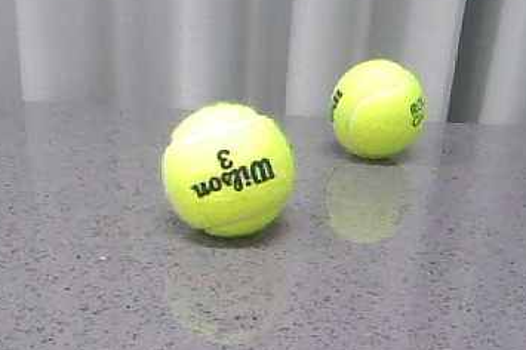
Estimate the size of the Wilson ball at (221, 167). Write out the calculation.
Real span ≈ 6.8 cm
Endpoints: (168, 144), (288, 197)
Span in the image = √((288 - 168)² + (197 - 144)²) = 131 px
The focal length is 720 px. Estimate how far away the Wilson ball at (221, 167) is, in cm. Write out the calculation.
Distance = focal length · real span / span in the image = 720 · 6.8 / 131 = 37.4 cm
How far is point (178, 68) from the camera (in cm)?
65.1
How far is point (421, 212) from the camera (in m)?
0.445
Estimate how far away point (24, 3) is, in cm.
62.0
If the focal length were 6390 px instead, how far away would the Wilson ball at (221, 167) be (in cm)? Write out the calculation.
Distance = focal length · real span / span in the image = 6390 · 6.8 / 131 = 331.7 cm
